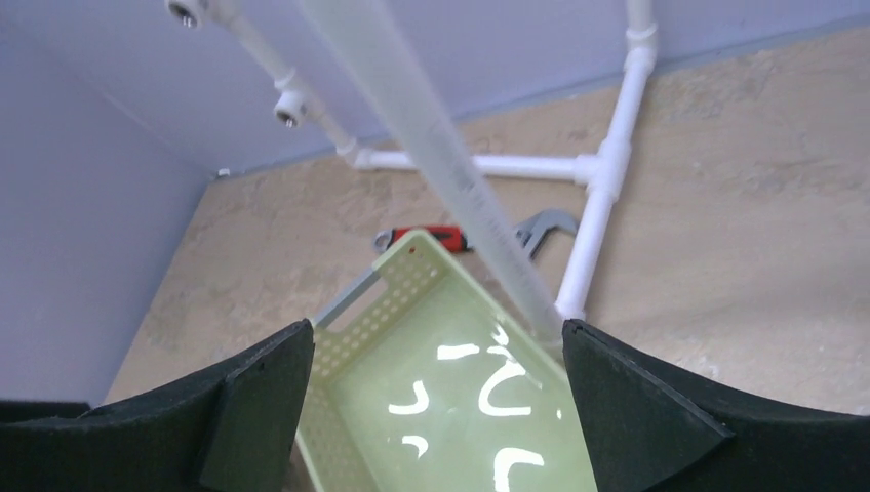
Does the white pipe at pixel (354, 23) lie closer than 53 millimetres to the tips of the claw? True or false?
false
